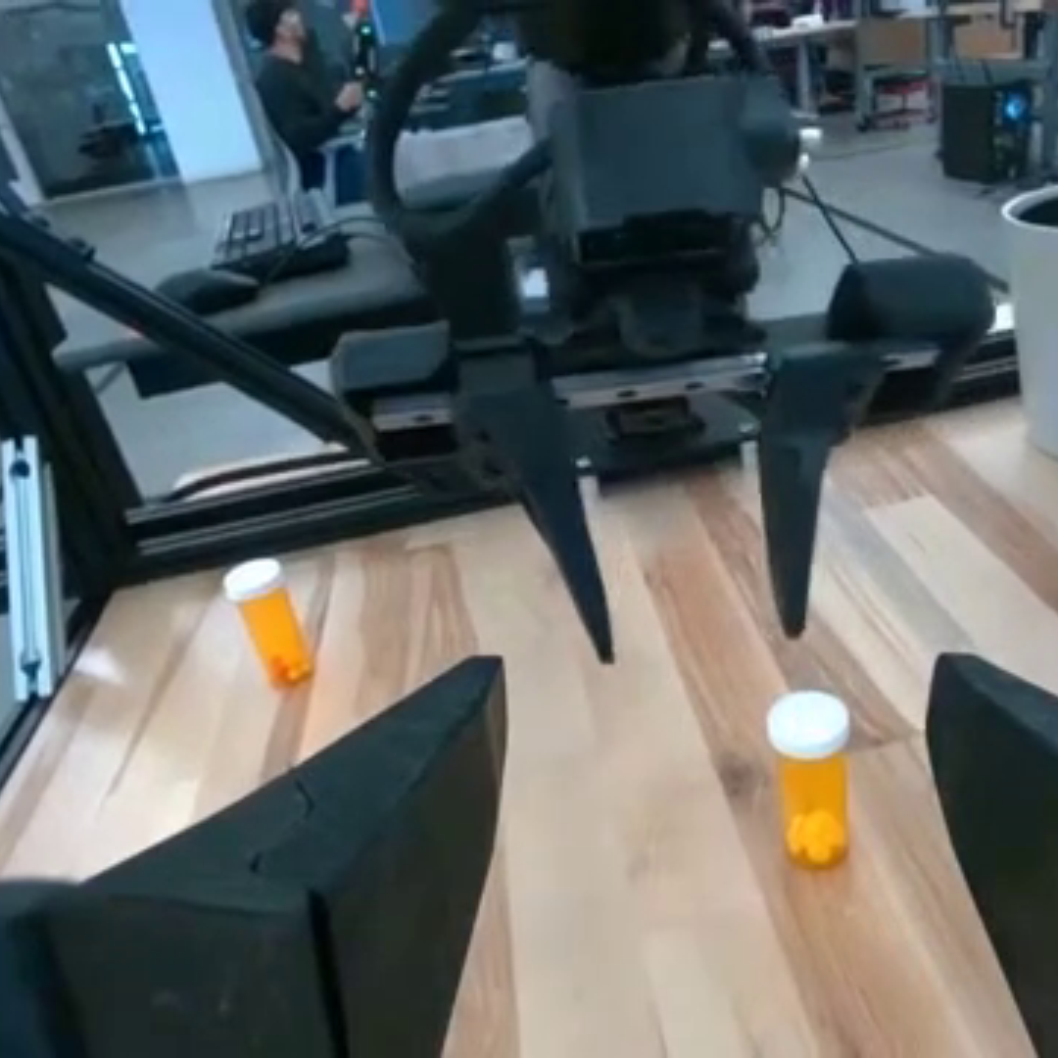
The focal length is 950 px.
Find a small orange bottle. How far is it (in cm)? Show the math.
Location: (257, 577)
Edge pixels: (244, 563), (302, 679)
Apparent size = √((302 - 244)² + (679 - 563)²) = 130 px
True size ≈ 6.7 cm
Depth = focal length · true size / apparent size = 950 · 6.7 / 130 = 49.0 cm
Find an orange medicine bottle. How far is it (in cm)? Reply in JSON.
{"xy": [806, 724], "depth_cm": 31.0}
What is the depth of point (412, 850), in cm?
7.2
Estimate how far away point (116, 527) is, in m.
0.59
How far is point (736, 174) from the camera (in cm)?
23.1
